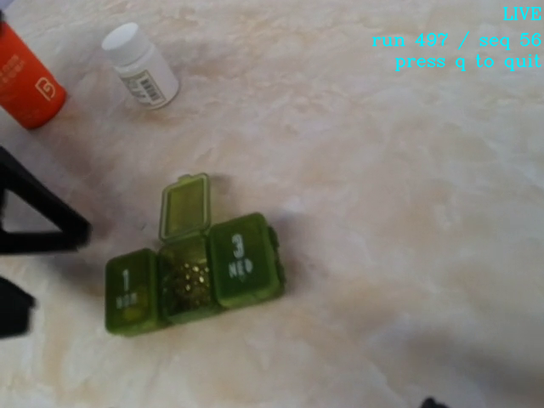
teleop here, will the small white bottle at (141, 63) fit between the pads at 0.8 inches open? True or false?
False.

